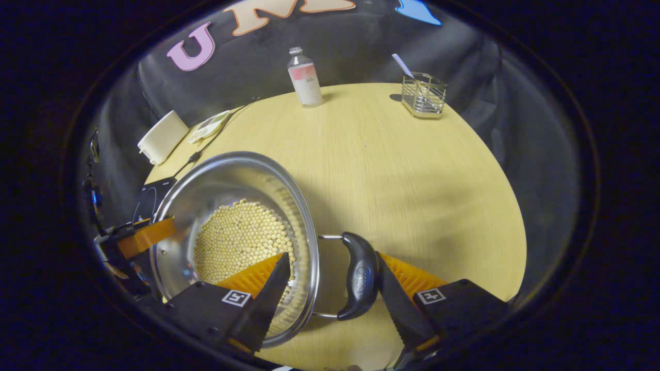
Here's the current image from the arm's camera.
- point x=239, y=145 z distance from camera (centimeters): 34
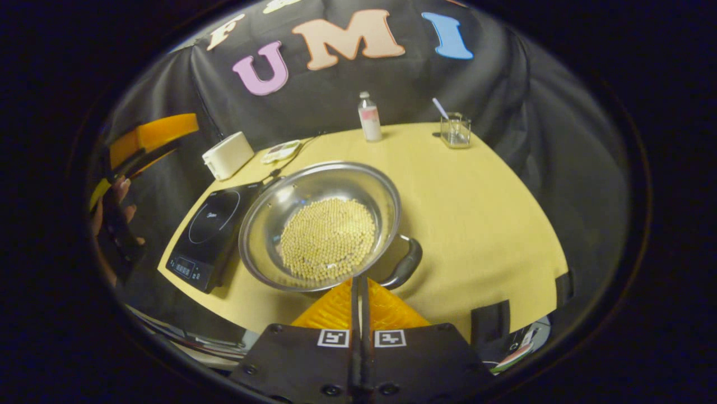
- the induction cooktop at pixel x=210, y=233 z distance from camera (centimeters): 30
